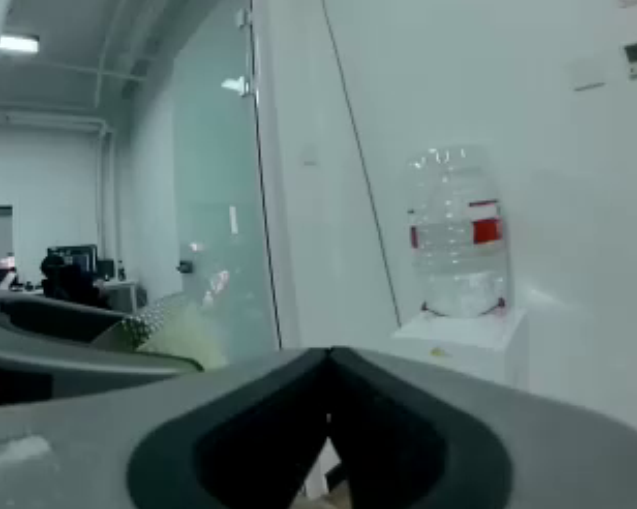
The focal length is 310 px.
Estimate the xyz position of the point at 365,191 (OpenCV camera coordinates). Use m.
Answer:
(0.178, -0.237, 1.158)

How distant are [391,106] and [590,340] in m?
0.980

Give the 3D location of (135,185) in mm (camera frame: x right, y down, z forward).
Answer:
(-2221, -764, 3408)

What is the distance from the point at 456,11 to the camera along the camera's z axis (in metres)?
0.774

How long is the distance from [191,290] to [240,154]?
884 millimetres

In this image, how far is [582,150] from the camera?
0.641 meters

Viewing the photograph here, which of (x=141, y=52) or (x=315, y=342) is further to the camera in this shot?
(x=141, y=52)

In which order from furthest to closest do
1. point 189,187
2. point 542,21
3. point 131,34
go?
1. point 131,34
2. point 189,187
3. point 542,21

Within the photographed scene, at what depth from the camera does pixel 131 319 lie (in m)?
0.186

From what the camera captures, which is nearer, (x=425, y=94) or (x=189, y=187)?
(x=425, y=94)

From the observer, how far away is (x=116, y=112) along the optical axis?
356.9cm

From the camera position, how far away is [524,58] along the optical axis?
681 mm

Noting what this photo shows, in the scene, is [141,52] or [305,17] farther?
[141,52]

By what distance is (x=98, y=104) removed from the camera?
3342 mm

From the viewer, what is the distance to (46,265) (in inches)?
99.90

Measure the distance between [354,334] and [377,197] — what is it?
1.870ft

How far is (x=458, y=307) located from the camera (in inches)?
30.65

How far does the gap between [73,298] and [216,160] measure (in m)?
2.287

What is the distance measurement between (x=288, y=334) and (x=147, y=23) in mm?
3256

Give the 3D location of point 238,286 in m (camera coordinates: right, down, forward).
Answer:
(-0.339, 0.142, 1.335)

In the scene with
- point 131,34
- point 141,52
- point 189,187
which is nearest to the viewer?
point 189,187

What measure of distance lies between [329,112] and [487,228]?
83.5 centimetres

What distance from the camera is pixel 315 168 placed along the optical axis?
1.267 m
